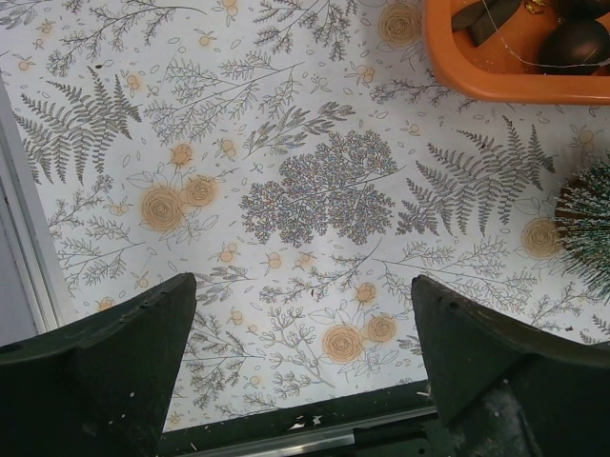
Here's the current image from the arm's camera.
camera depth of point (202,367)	0.376 m
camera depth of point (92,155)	0.358 m
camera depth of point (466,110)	0.338 m
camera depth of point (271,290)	0.364 m
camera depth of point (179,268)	0.366 m
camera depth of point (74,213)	0.365 m
